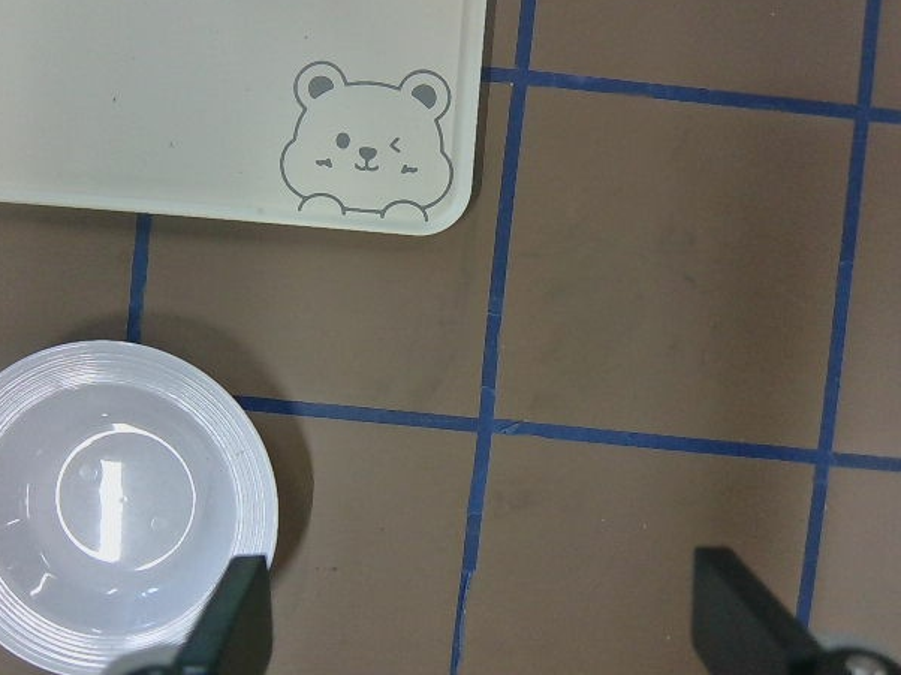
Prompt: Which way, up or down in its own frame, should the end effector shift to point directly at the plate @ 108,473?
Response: Down

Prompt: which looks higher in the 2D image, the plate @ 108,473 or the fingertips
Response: The plate @ 108,473

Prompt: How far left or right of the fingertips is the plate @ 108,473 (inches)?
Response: Left: 9.0 inches

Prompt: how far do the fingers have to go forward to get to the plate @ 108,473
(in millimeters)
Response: 306 millimeters

